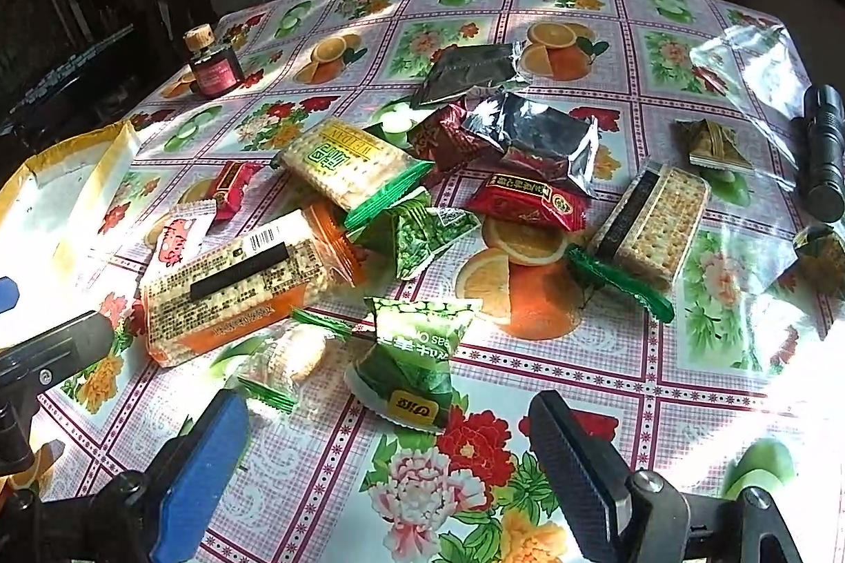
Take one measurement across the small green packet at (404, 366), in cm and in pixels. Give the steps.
True span ≈ 5.0 cm
Opposite edges: (390, 419), (422, 302)
Span in pixels = sqrt((422 - 390)^2 + (419 - 302)^2) = 121 px
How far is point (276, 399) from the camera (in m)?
0.175
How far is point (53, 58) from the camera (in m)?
2.111
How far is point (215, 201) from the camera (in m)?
0.275
